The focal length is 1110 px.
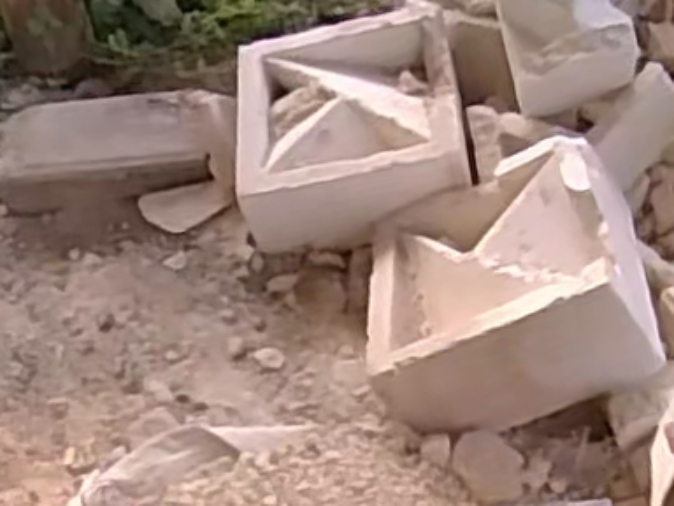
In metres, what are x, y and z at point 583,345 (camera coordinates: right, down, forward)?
(0.173, 0.065, 0.775)

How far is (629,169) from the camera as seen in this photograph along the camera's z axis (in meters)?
0.974

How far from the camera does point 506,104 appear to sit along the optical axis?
1.079 metres

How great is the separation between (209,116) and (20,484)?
375 mm

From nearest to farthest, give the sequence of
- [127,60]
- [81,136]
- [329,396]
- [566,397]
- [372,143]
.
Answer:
1. [566,397]
2. [329,396]
3. [372,143]
4. [81,136]
5. [127,60]

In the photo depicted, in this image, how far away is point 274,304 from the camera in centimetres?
98.6

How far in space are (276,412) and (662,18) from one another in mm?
606

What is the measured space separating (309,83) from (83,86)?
306 millimetres

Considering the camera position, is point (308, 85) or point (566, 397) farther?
point (308, 85)

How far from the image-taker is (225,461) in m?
0.837

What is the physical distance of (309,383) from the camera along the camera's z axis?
35.74 inches

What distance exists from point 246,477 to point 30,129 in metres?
0.470

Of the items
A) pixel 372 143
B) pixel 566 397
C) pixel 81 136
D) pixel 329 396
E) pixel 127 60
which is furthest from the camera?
pixel 127 60

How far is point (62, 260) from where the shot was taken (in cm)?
105.6

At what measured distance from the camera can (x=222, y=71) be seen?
1.186 m

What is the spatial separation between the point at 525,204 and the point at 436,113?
0.136 metres

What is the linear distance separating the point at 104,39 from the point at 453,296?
54.3cm

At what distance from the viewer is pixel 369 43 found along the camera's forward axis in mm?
1045

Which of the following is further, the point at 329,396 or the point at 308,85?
the point at 308,85

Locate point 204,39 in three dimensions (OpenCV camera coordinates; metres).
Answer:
(-0.140, -0.226, 1.168)

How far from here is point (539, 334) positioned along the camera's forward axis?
0.777 meters

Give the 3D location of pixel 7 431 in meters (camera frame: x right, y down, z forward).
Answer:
(-0.275, 0.149, 0.925)
